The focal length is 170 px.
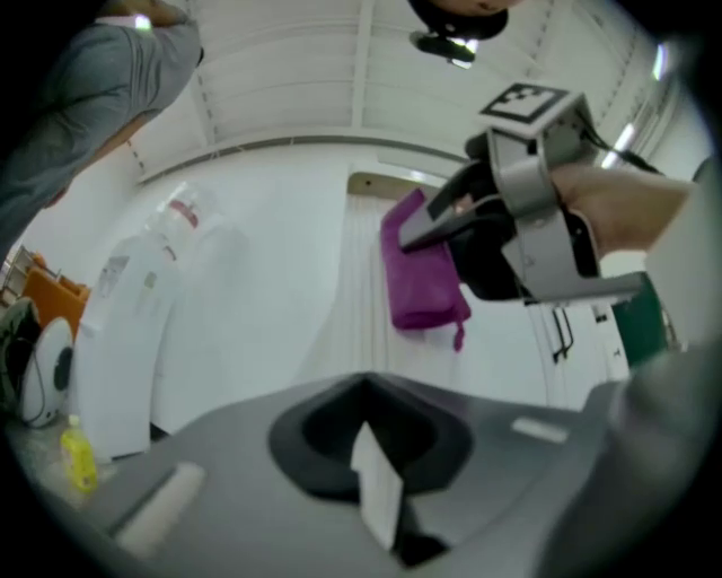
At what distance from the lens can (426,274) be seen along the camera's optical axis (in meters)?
0.139

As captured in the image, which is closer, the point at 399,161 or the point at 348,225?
the point at 348,225

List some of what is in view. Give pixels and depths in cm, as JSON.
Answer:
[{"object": "cloth", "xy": [419, 277], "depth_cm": 14.3}]

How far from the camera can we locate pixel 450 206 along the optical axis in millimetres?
105

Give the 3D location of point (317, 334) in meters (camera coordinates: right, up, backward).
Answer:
(-0.168, -0.173, -0.624)

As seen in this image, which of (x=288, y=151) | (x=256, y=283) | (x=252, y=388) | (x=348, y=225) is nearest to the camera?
(x=348, y=225)

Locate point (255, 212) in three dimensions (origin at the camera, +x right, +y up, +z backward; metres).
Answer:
(-0.677, 0.491, -0.927)

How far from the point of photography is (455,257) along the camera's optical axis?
13.9 centimetres

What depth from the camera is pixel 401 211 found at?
0.554 ft

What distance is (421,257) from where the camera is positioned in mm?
148

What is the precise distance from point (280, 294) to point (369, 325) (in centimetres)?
63.7

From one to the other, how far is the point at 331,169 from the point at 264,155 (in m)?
0.900

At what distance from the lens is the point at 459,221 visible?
10.8 centimetres

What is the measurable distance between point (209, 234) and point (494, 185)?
4.191 feet

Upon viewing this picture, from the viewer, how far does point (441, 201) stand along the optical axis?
112 mm

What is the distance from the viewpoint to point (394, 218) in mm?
175

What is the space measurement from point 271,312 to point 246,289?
0.177 metres

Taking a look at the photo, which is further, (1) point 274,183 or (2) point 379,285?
(1) point 274,183
